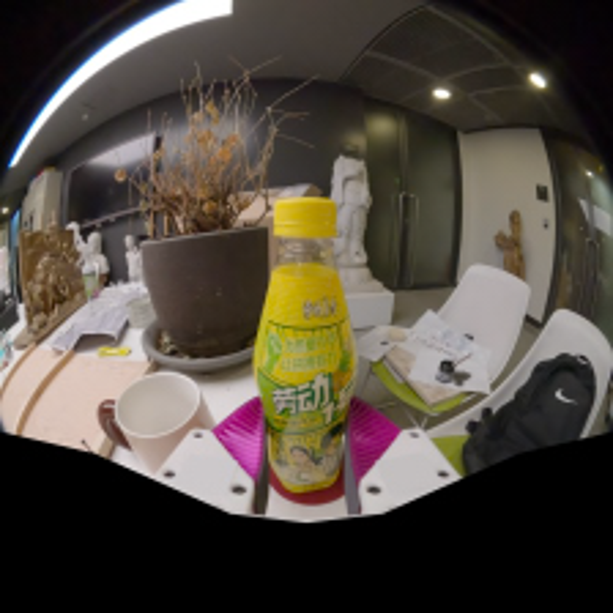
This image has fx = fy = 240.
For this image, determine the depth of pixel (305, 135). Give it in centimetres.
208.1 centimetres
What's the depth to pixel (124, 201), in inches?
70.6 inches
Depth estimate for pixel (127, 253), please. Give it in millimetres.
1865 millimetres
